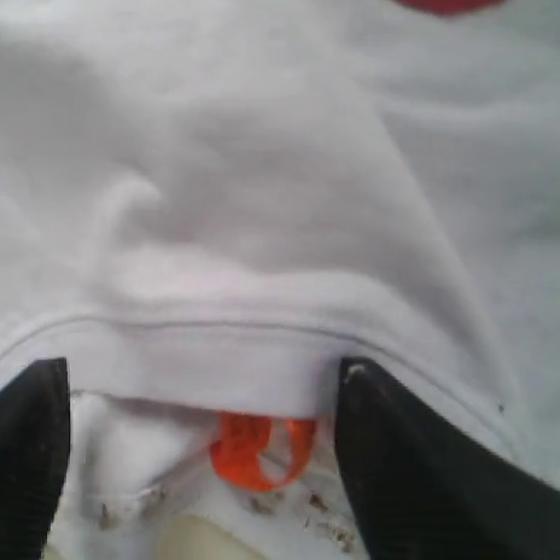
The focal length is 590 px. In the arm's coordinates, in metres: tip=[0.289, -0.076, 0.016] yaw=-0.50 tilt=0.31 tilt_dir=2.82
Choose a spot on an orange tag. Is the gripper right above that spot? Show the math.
Orange tag: pixel (245, 433)
Where the gripper would land: (222, 369)
Error right in the picture: about 0.005 m
Error up in the picture: about -0.021 m
Picture right, in the arm's axes = (cos(yaw), sin(yaw)) = (cos(-0.50), sin(-0.50)) = (0.878, -0.479)
Picture up, in the arm's axes = (-sin(yaw), cos(yaw)) = (0.479, 0.878)
Move = error right * picture right + error up * picture up = 0.005 * (0.878, -0.479) + (-0.021) * (0.479, 0.878) = (-0.006, -0.021) m
Target = tip + move = (0.289, -0.076) + (-0.006, -0.021) = (0.283, -0.097) m
Length of the move = sqrt((-0.006)^2 + (-0.021)^2) = 0.022 m
Lined up (within 0.02 m)? 0.022 >= 0.02, so no
